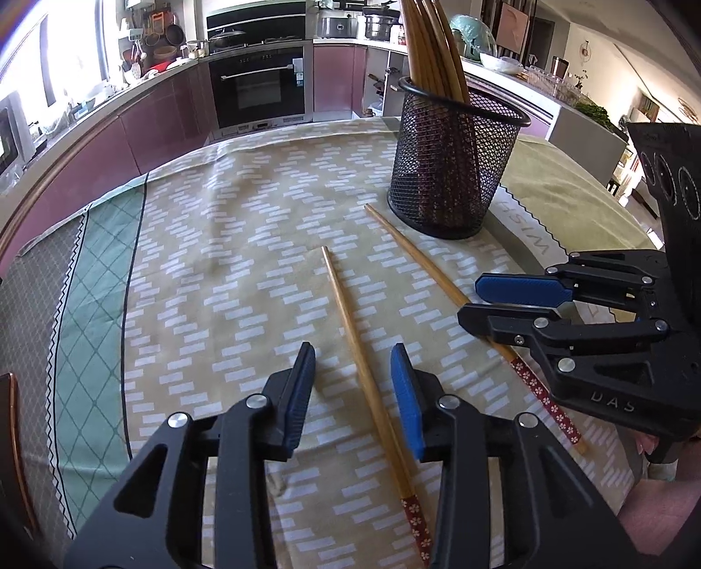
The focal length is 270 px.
Guess how far the tablecloth at [197, 262] is from the lens. Round it.
Answer: About 16 cm.
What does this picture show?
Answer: Two wooden chopsticks lie on a patterned tablecloth near a black mesh cup holding more of them, with black grippers in the foreground and a kitchen behind.
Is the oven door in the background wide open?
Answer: No, it's shut.
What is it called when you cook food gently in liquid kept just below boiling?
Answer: Simmering
whether the spot at pixel [278, 112] is farther from the viewer than the spot at pixel [242, 208]
True or false?
Answer: True.
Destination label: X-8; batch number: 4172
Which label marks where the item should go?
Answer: The item should go to X-8.
how far away is the spot at pixel [242, 198] from the camera in this shot
Round it.
Answer: About 20 cm.
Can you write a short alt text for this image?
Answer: Black grippers reach over a table with loose chopsticks in a kitchen with pink cabinets.
